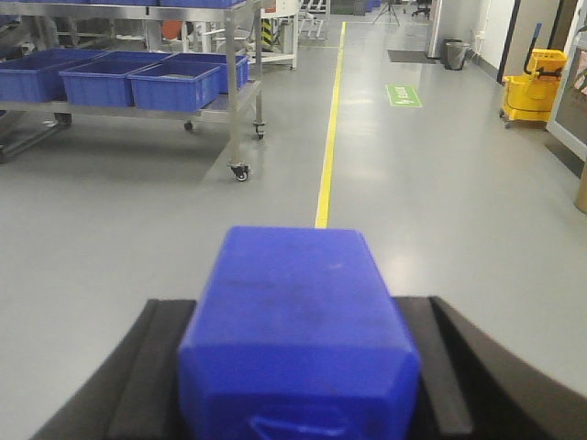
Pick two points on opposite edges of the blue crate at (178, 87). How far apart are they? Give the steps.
Physical span ≈ 45.6 cm
Edges: (132, 87), (218, 87)
Span in the image = 218 − 132 = 86 px
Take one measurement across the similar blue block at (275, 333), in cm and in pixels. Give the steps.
Physical span ≈ 3.8 cm
Edges: (184, 333), (408, 333)
Span in the image = 408 − 184 = 224 px
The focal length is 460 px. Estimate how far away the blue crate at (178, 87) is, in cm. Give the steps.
Distance = focal length × physical span / span in the image = 460 × 45.6 / 86 = 243.9 cm
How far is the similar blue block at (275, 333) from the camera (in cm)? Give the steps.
Distance = focal length × physical span / span in the image = 460 × 3.8 / 224 = 7.8 cm
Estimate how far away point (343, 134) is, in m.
3.14
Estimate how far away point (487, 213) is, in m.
2.18
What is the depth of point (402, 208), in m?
2.21
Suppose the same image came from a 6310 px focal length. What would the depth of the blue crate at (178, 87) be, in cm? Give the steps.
Distance = focal length × physical span / span in the image = 6310 × 45.6 / 86 = 3345.8 cm
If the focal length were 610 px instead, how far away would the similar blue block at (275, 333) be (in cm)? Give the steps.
Distance = focal length × physical span / span in the image = 610 × 3.8 / 224 = 10.3 cm
